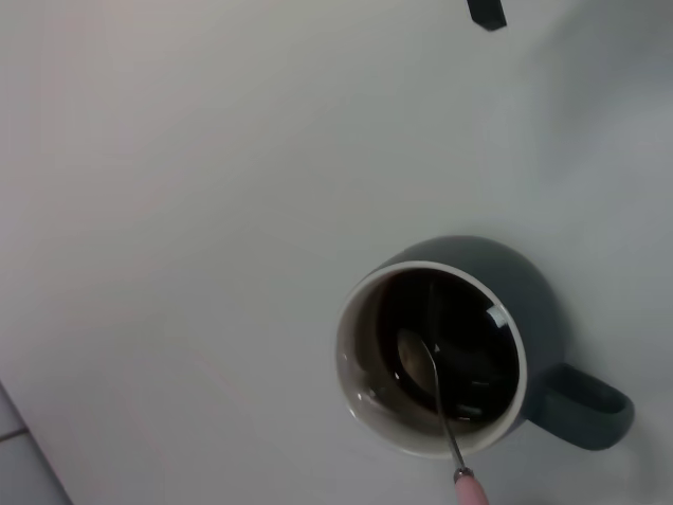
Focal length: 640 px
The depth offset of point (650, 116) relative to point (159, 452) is -5.3 inches.
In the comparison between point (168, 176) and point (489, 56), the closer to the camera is point (489, 56).
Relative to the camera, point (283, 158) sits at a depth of 14.4 inches.
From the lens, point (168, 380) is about 16.3 inches away.
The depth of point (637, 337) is 11.6 inches.
